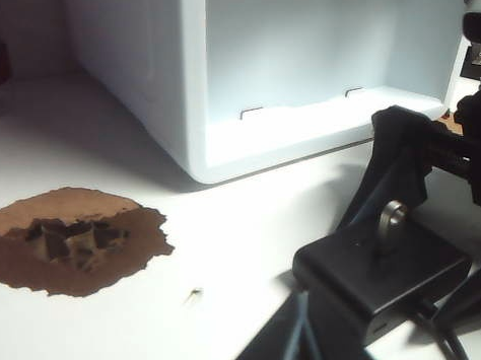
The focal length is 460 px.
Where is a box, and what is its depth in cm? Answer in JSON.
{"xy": [256, 62], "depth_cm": 31.2}
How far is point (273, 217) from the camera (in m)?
0.27
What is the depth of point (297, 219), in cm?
27.3
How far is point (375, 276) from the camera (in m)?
0.21
